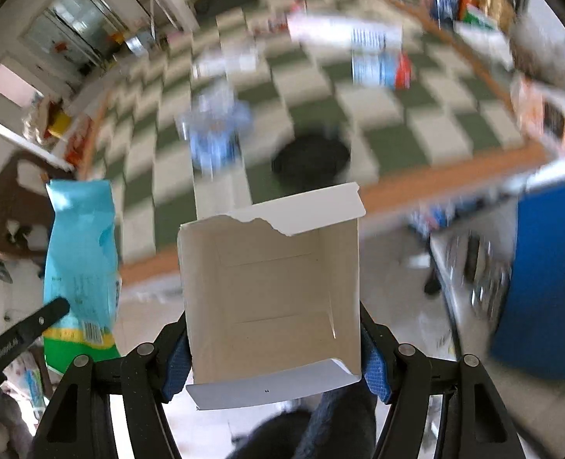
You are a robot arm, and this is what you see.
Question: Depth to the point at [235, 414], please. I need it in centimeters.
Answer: ~88.2 cm

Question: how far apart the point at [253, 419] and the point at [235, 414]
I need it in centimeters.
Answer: ~9.2 cm

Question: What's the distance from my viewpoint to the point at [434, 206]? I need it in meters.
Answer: ~0.243 m

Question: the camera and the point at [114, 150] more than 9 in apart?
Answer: yes

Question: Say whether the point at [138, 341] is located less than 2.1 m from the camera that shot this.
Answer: yes

